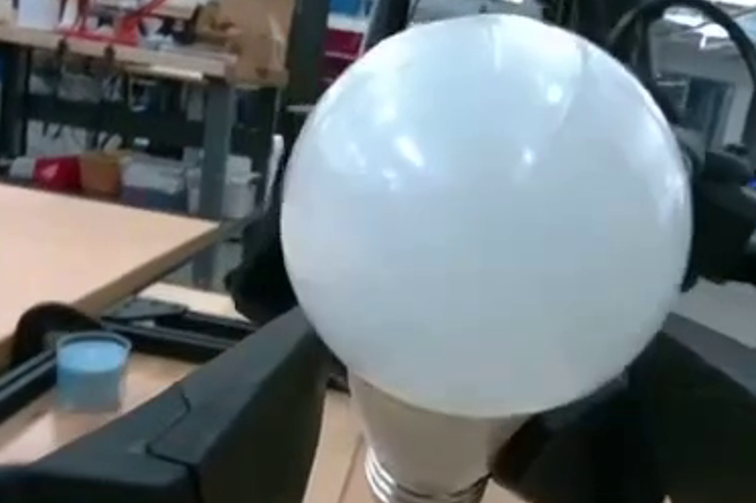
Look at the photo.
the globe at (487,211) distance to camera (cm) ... 7.8
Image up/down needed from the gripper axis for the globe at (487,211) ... up
